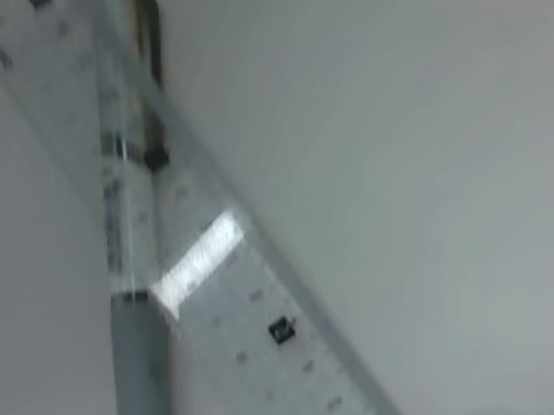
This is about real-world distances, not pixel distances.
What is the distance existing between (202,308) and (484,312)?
0.06m

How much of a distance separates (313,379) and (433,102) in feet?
0.23

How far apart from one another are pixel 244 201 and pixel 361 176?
2.8cm

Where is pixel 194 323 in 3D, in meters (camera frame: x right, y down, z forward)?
(-0.019, 0.026, 0.254)

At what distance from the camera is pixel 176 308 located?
0.26m

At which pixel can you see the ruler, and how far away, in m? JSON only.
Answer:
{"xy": [213, 288], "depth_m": 0.255}

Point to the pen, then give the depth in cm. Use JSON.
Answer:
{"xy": [133, 308], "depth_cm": 25.1}

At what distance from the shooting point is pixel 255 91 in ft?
0.88

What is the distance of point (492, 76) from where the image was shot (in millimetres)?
261

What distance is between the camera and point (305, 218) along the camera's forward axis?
0.849 ft

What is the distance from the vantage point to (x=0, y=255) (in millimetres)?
267

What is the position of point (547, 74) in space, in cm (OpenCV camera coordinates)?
(6.3, -3.1, 25.9)

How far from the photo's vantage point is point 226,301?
254mm

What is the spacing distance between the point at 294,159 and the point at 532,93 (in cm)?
5.8

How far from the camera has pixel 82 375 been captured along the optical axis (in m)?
0.26

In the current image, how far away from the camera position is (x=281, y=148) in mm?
264
